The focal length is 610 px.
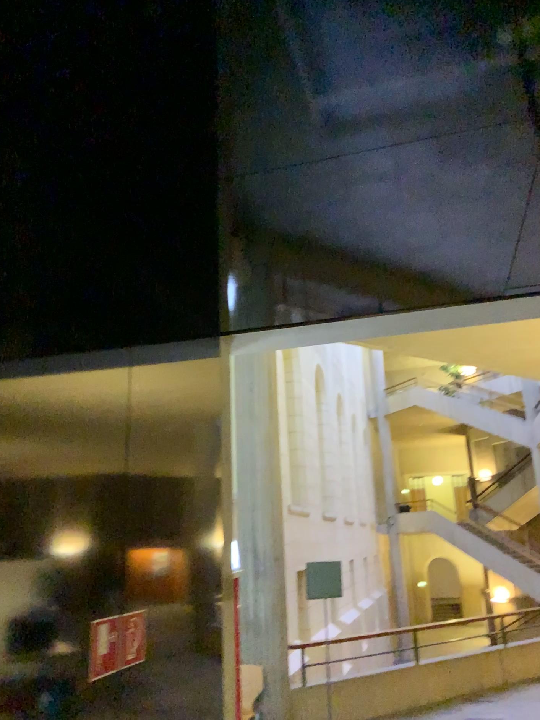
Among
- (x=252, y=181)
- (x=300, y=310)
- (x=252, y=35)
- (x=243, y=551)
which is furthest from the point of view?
(x=300, y=310)

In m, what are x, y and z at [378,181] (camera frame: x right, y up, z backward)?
(0.32, 0.52, -1.79)

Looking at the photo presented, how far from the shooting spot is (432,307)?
2.83 m

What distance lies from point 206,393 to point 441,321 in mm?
1184

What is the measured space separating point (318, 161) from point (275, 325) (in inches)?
54.3

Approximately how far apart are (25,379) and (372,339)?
194 centimetres

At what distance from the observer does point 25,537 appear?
1.39m

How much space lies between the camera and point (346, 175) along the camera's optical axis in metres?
1.76

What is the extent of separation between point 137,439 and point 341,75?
1232 millimetres

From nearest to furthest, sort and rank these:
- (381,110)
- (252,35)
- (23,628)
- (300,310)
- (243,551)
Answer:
(252,35), (23,628), (381,110), (243,551), (300,310)

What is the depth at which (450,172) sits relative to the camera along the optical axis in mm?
1717

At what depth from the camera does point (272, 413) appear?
301 cm

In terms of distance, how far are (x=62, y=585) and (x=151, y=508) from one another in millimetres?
519

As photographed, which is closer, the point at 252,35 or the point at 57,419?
the point at 252,35

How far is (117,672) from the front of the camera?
1724mm

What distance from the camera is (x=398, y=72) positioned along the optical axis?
133 cm

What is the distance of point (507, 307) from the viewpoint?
2.68 metres

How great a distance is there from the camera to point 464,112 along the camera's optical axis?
1.47 metres

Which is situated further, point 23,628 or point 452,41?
point 23,628

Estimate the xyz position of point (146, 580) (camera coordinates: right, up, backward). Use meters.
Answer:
(-0.38, -0.68, -1.90)

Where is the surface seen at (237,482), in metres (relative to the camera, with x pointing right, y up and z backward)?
(-0.15, -0.58, -2.87)

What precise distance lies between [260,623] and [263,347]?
4.13 ft

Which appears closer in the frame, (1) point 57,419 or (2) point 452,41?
(2) point 452,41
